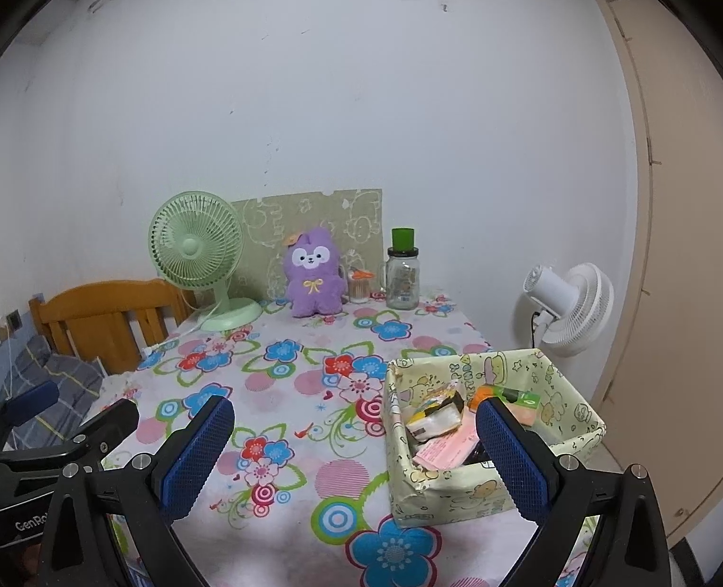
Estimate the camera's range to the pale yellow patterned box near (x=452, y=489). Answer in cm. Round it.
Roughly 16 cm.
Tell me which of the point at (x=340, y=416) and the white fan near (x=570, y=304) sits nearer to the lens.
The nearer one is the point at (x=340, y=416).
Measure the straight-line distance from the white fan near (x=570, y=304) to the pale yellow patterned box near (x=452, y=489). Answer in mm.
My estimate is 740 mm.
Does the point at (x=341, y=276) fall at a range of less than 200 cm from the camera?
Yes
